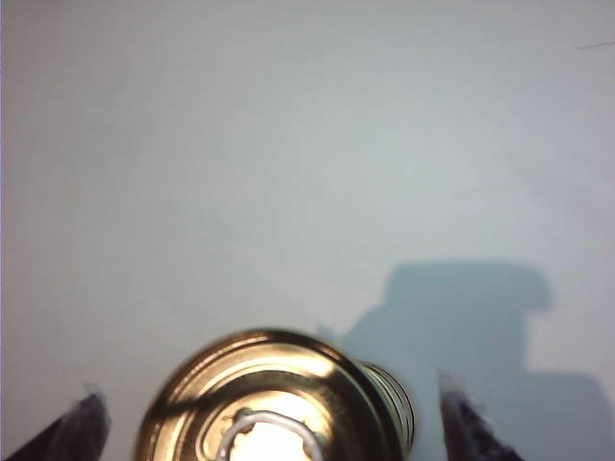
Prompt: Tell me the gap between the fingertips and the can. (Unit: inches) Just the number.
Response: 0.2

